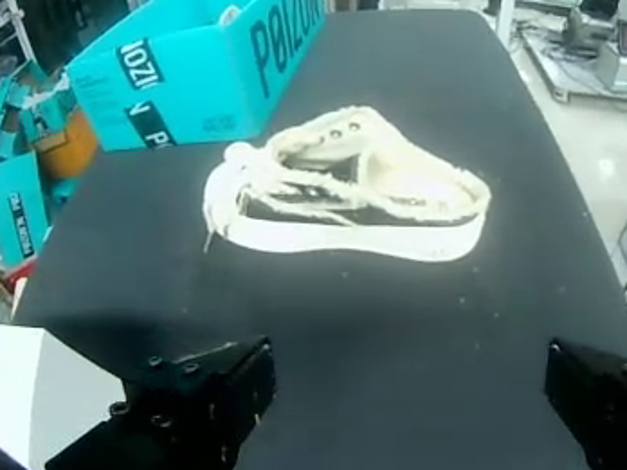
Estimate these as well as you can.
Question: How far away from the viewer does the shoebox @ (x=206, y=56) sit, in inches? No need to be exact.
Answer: 15 inches

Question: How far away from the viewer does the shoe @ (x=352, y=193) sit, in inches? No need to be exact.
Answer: 10 inches

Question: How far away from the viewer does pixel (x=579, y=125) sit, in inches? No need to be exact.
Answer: 52 inches

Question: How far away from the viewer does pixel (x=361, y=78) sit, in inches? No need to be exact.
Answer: 21 inches

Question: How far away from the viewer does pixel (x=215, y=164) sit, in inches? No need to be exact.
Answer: 18 inches

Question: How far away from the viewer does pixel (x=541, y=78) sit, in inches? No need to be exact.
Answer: 62 inches

